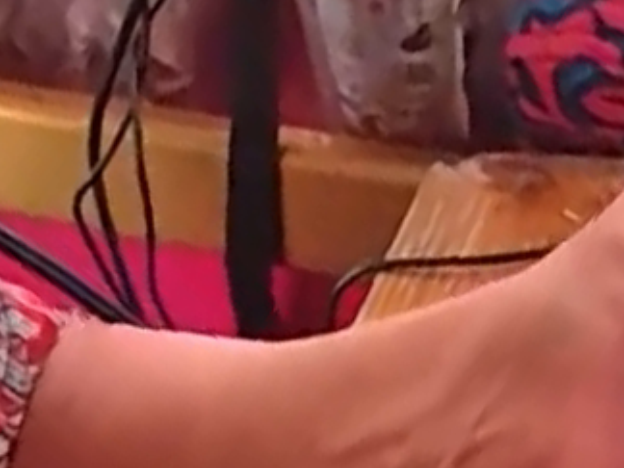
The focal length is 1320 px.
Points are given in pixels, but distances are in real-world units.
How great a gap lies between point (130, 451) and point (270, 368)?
0.042 meters

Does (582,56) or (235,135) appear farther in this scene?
(235,135)

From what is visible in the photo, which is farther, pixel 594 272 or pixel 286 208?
pixel 286 208

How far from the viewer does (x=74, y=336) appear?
0.335 meters

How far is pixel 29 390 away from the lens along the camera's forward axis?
31.9cm

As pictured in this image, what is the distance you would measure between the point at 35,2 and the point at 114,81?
6.10 inches

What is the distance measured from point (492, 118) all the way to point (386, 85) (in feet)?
0.171

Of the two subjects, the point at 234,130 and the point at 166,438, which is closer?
the point at 166,438

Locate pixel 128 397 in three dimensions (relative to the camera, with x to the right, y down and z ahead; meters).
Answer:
(-0.043, 0.038, 0.307)

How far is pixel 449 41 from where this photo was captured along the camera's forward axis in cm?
60.4

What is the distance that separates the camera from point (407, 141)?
63.9 cm

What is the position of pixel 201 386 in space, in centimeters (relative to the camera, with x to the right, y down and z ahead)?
(-2.5, 3.4, 29.2)

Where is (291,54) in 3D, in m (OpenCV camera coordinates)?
(-0.010, -0.086, 0.644)

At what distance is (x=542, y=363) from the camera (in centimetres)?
19.0

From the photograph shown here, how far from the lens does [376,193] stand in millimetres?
602

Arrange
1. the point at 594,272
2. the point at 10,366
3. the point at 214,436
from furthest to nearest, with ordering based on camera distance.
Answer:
1. the point at 10,366
2. the point at 214,436
3. the point at 594,272

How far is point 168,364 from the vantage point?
0.308 m

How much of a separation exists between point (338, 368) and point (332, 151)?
0.375m

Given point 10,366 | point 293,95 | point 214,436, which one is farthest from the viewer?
point 293,95

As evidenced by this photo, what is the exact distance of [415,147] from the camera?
0.636 meters

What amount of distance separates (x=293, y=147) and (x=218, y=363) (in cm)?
33.6

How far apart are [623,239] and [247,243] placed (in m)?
0.462

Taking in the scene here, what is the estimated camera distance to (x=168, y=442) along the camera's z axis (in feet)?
0.940
